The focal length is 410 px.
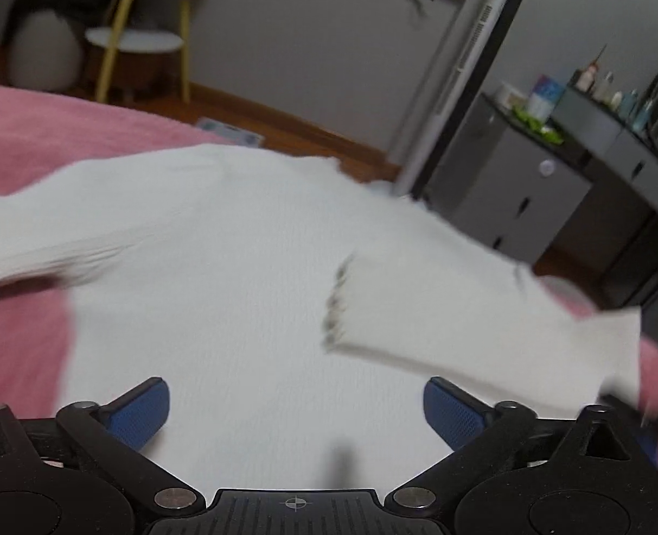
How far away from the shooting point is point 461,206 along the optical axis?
1.291 meters

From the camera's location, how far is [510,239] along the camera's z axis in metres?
1.336

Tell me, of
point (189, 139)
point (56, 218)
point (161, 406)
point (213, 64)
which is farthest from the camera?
point (213, 64)

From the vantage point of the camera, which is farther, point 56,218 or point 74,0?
point 74,0

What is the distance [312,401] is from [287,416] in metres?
0.018

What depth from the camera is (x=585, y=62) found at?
1.200 meters

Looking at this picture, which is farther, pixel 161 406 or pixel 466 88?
pixel 466 88

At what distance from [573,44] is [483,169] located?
0.716 metres

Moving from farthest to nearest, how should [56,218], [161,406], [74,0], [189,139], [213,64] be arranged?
[213,64]
[74,0]
[189,139]
[56,218]
[161,406]

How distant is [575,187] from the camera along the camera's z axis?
116.9 cm

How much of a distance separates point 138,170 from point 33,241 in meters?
0.106

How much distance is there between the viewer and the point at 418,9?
129.9 cm

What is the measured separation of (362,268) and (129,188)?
183 mm

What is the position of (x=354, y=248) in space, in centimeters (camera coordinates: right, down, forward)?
(2.0, -1.5, 32.0)

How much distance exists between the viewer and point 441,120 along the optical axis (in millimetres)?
1291

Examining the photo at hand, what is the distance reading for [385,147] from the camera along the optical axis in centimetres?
169.0

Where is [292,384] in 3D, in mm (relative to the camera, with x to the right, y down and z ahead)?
(-19, 63, 214)

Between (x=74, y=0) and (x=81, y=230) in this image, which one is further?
(x=74, y=0)

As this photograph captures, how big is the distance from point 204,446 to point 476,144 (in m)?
1.351

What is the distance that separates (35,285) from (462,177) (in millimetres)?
1337

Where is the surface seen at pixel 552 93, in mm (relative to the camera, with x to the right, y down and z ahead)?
(857, -659, 1265)

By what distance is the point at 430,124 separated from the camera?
52.57 inches

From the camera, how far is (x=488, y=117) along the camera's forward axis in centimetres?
124.1
